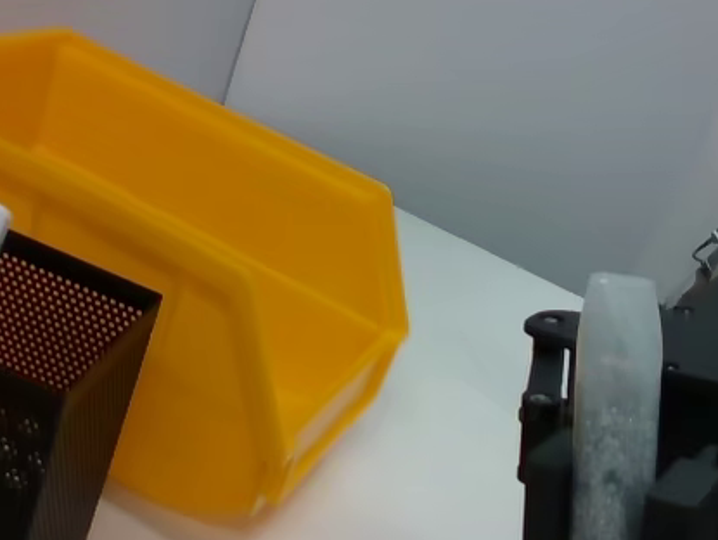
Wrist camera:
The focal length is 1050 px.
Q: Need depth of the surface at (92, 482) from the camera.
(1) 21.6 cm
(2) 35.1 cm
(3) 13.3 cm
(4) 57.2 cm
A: 2
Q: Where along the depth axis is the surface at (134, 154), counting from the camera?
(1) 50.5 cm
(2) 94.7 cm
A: 1
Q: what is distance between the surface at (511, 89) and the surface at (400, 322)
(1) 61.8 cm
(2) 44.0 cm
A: 2
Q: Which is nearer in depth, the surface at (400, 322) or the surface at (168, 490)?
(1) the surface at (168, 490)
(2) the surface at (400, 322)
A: 1
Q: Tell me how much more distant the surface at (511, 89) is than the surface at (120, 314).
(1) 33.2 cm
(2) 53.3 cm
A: 2
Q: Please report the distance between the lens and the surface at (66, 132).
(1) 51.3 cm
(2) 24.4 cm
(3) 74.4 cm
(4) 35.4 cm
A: 1
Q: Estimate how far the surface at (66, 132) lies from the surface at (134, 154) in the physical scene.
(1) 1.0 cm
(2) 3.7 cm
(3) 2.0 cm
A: 2
